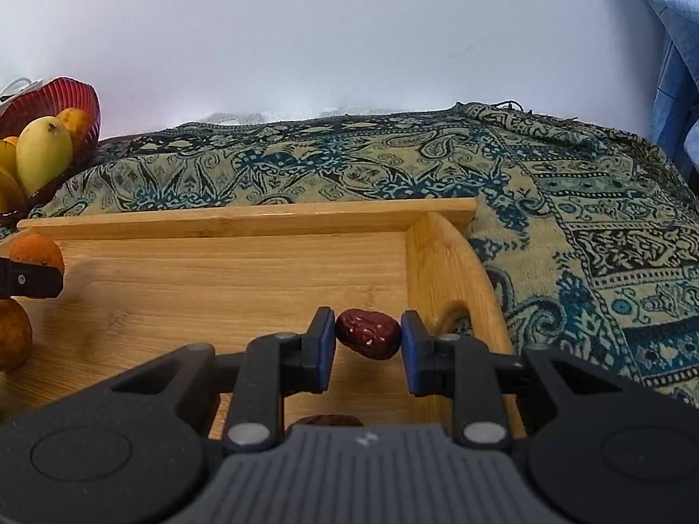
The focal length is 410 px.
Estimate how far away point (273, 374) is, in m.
0.077
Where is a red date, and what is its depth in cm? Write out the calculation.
Location: (367, 333)
Edge pixels: (363, 356), (372, 310)
Apparent span = √((372 - 363)² + (356 - 310)²) = 47 px
True span ≈ 1.6 cm
Depth = focal length · true span / apparent span = 410 · 1.6 / 47 = 14.0 cm
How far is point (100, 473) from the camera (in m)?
0.040
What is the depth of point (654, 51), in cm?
46.4
